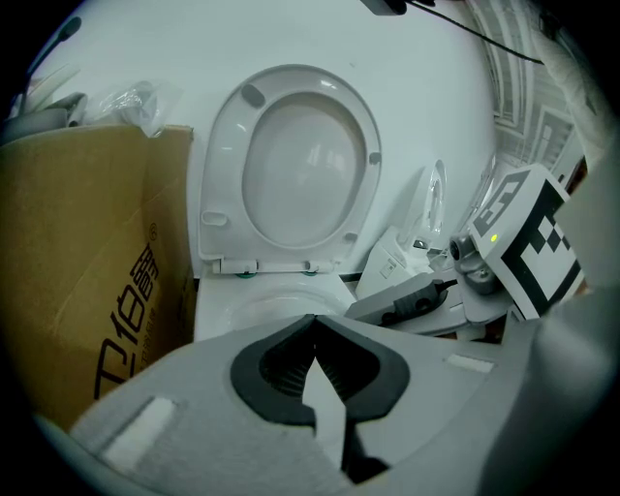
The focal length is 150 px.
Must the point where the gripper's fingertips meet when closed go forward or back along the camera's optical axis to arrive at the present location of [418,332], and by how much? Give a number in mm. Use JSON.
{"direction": "back", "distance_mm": 34}

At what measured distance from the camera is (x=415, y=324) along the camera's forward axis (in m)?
0.09

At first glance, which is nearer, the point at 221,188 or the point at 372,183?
the point at 221,188

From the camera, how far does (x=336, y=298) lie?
0.36 meters

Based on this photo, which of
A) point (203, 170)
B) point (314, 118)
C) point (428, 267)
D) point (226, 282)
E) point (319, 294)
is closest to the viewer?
point (203, 170)

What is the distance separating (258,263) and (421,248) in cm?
85.7

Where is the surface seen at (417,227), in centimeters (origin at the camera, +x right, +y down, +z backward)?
(51.4, -8.8, -62.0)

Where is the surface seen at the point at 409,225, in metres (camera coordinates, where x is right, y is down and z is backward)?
(0.490, -0.100, -0.651)

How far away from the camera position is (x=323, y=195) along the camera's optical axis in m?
0.29

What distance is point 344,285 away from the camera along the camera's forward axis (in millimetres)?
402

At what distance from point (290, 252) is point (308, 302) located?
0.541 feet

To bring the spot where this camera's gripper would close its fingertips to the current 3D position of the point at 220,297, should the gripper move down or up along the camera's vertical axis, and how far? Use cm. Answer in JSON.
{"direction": "down", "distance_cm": 4.6}

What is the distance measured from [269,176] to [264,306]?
0.976 ft

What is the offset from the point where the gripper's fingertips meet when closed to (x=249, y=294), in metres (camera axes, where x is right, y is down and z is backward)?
(-0.136, 0.048, -0.169)

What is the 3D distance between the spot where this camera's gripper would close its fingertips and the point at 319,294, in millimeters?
273

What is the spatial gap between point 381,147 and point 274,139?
0.24 metres

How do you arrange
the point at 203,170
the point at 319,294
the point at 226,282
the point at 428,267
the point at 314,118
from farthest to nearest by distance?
1. the point at 428,267
2. the point at 319,294
3. the point at 226,282
4. the point at 314,118
5. the point at 203,170

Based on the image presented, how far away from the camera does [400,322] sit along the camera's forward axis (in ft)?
0.33

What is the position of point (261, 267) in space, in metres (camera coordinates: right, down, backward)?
(-0.112, 0.050, -0.311)

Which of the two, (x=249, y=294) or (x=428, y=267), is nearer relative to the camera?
(x=249, y=294)

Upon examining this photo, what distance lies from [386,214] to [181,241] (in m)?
0.94

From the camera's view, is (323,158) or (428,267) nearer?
(323,158)

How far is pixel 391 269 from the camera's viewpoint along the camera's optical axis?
70.8 cm

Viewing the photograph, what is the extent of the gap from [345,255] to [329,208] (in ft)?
0.48

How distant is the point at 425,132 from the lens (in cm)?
54.4

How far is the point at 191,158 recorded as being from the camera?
0.31 meters

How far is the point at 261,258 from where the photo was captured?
0.30 m
